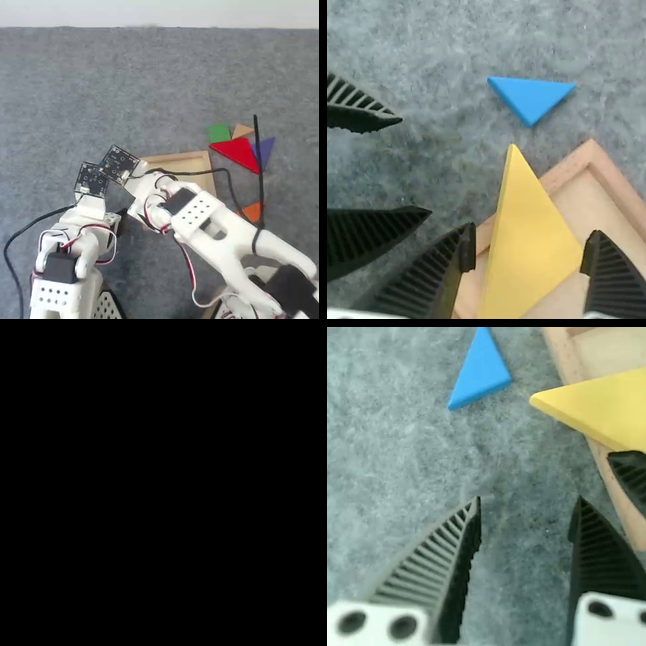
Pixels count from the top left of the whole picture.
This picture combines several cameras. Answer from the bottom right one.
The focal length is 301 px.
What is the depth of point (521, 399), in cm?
15.8
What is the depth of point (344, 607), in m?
0.075
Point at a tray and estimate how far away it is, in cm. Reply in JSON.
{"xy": [573, 373], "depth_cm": 14.6}
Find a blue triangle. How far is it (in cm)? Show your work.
Position in the image: (478, 370)
Endpoints: (463, 366), (509, 384)
Apparent span = √((509 − 463)² + (384 − 366)²) = 49 px
Physical span ≈ 2.6 cm
Distance from the camera = focal length × physical span ÷ apparent span = 301 × 2.6 ÷ 49 = 16.0 cm
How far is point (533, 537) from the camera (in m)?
0.146
